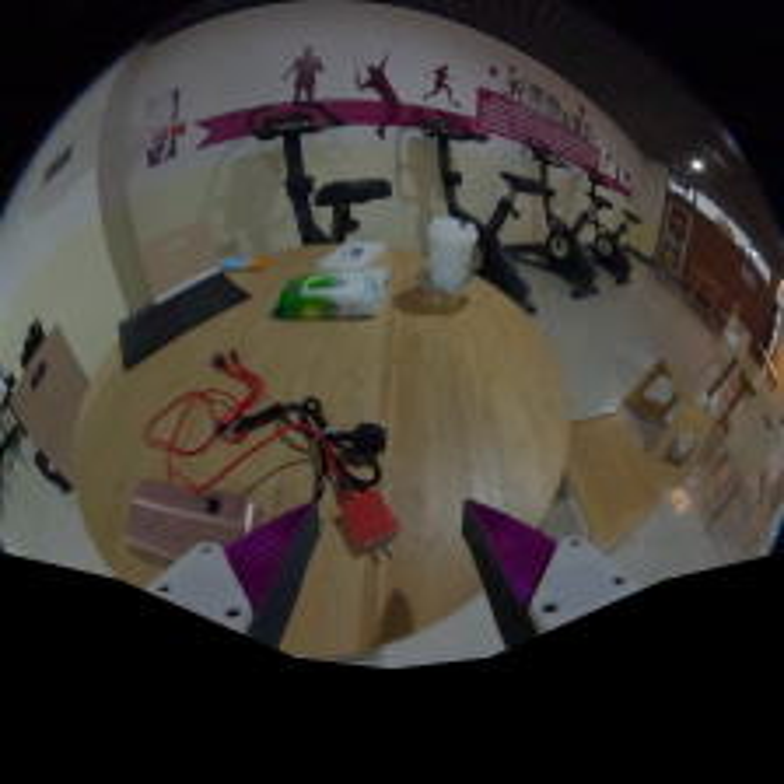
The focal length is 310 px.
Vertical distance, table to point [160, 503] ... 33 mm
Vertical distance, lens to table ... 286 mm
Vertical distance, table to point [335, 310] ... 15 mm
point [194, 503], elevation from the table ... 33 mm
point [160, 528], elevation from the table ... 32 mm
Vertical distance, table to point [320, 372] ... 0 mm
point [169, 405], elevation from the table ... 0 mm
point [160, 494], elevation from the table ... 33 mm
